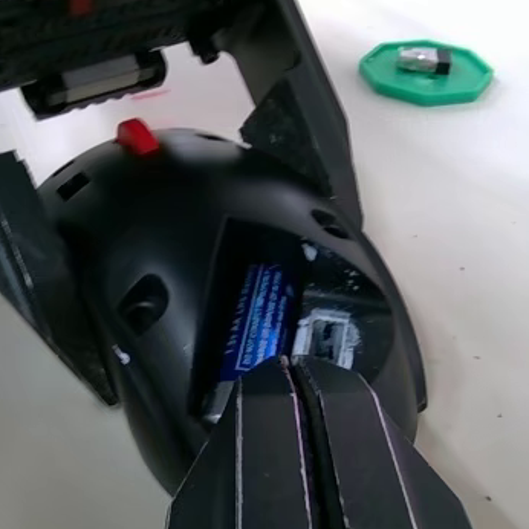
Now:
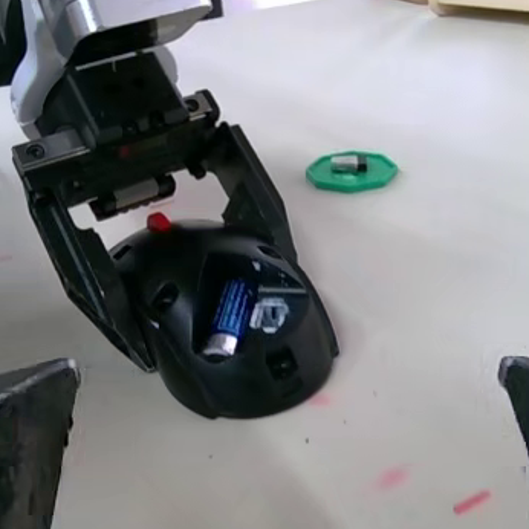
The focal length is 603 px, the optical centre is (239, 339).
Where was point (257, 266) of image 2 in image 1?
[311, 254]
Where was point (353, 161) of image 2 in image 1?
[431, 57]
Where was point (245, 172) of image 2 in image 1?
[291, 63]
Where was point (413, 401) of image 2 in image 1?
out of view
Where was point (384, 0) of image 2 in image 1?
out of view
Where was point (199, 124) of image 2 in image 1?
out of view
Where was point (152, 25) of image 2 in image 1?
out of view
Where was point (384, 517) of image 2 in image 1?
out of view
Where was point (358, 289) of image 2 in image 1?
[448, 280]
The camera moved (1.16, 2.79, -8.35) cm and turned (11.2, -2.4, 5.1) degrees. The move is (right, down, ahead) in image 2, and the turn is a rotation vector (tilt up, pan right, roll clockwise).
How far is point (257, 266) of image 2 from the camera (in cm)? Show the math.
Same point in image 1: (311, 254)
Lens distortion: small
With the camera's turn undone = (311, 254) rotated by (-11.2, 2.4, -5.1) degrees = (333, 365)
Disparity in y = 365 - 266 = 99 px
Pixels from centre = 365 - 339 = 26 px
Depth = (focal length * move down - pixels from centre * move ahead) / disparity = (603 * 2.79 - 26 * (-8.35)) / 99 = (1682.37 - (-217.1)) / 99 = 1899.47 / 99 = 19.2 cm
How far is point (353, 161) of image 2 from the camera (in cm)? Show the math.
Same point in image 1: (431, 57)
Lens distortion: small
With the camera's turn undone = (431, 57) rotated by (-11.2, 2.4, -5.1) degrees = (425, 172)
Disparity in x = 425 - 353 = 72 px
Pixels from centre = 425 - 239 = 186 px
Depth = (focal length * move right - pixels from centre * move ahead) / disparity = (603 * 1.16 - 186 * (-8.35)) / 72 = (699.48 - (-1553.1)) / 72 = 2252.58 / 72 = 31.3 cm
